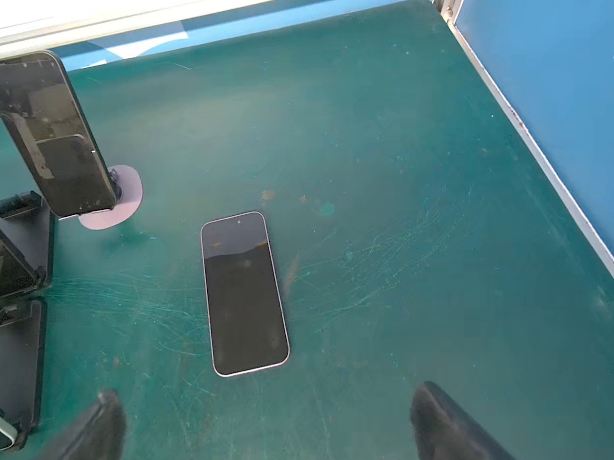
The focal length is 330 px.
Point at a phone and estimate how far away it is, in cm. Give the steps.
Location: (244, 301)
Edges: (224, 218), (254, 371)
Apparent size = sqrt((254 - 224)^2 + (371 - 218)^2) = 156 px
Physical size: about 14.9 cm
Distance from the camera = focal length * physical size / apparent size = 330 * 14.9 / 156 = 31.5 cm
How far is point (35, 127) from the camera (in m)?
0.304
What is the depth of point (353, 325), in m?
0.306
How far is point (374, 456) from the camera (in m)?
0.260
